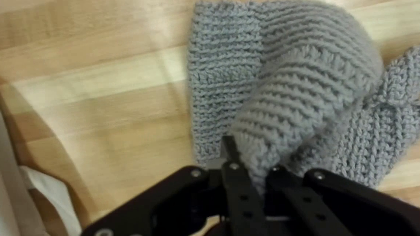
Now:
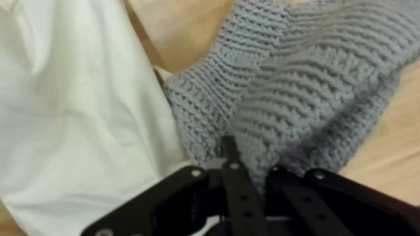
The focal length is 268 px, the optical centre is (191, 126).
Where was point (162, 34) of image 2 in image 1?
[42, 145]
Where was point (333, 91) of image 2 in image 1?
moved
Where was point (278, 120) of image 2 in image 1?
moved
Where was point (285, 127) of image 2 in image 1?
moved
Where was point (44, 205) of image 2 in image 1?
out of view
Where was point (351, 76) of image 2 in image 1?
moved
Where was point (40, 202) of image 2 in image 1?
out of view
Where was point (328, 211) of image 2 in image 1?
on the gripper
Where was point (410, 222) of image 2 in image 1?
on the gripper
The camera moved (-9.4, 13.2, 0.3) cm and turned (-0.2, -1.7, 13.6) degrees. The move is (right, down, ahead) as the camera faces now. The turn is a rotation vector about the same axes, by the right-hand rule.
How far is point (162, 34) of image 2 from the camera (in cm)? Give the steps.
In image 1: (42, 145)
Lens distortion: small
Corrected for the turn = (42, 145) rotated by (0.2, 1.7, -13.6) degrees = (61, 177)
Shift in y = 177 - 34 = 143 px
Pixels from centre = 177 - 126 = 51 px
Depth = (focal length * move down - pixels from centre * move ahead) / shift = (268 * 13.2 - 51 * 0.3) / 143 = (3537.6 - 15.3) / 143 = 3522.3 / 143 = 24.6 cm
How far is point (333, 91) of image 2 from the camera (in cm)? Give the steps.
In image 1: it moved, so can't triangulate
Depth by eye: about 12.7 cm
